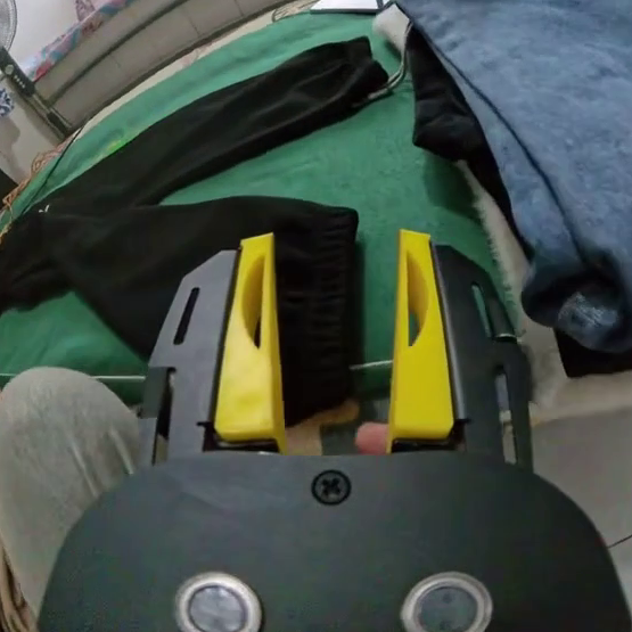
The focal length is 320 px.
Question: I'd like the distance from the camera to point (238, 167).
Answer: 39.3 centimeters.

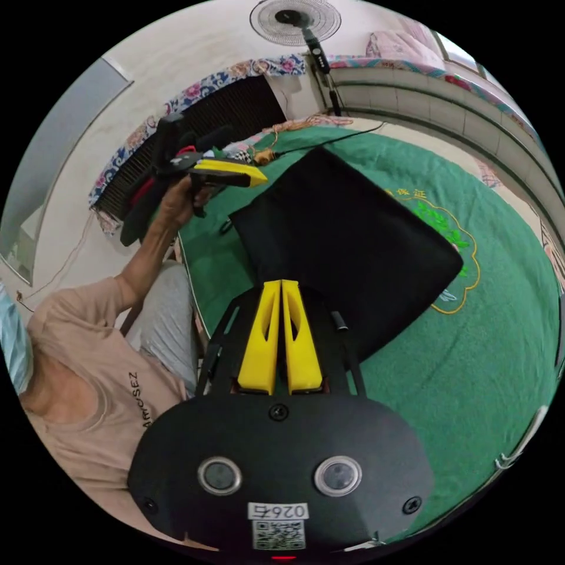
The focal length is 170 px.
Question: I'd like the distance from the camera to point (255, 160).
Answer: 61.8 centimeters.

